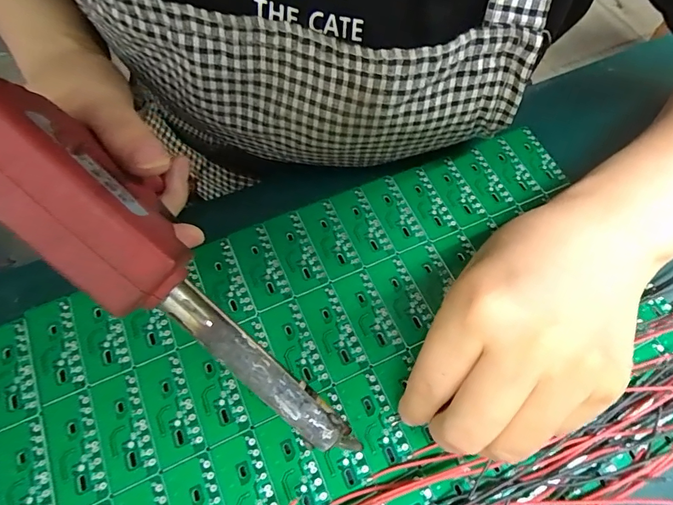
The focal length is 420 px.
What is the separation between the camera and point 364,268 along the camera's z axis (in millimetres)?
227

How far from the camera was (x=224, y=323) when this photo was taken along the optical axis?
0.152 metres

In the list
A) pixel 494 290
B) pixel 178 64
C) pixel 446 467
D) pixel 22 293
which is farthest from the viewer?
pixel 22 293

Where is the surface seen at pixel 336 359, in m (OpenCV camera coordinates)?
(0.001, 0.052, 0.207)

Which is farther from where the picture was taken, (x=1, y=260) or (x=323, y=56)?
(x=1, y=260)

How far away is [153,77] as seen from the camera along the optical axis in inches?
8.85

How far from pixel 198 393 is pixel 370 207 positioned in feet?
0.429

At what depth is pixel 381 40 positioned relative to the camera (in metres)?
0.192

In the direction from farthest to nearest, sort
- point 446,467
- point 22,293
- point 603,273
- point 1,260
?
point 1,260 > point 22,293 > point 446,467 > point 603,273

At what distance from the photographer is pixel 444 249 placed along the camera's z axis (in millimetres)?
233

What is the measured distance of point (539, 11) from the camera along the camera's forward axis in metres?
0.171

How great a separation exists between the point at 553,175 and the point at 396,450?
0.613 ft

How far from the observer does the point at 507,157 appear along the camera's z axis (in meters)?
0.259

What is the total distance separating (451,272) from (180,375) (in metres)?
0.146

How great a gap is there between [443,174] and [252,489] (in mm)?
193

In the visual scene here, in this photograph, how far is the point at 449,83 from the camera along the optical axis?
191 millimetres

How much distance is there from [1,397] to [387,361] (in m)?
0.174

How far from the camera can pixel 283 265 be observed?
0.227 meters

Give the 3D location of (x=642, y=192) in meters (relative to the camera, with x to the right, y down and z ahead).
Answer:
(0.132, -0.026, 0.173)

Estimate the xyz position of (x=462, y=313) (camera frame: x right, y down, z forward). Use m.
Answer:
(0.043, 0.021, 0.140)

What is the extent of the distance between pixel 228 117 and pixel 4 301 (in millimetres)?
146

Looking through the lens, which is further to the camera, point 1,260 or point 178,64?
point 1,260

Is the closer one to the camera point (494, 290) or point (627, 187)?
point (494, 290)
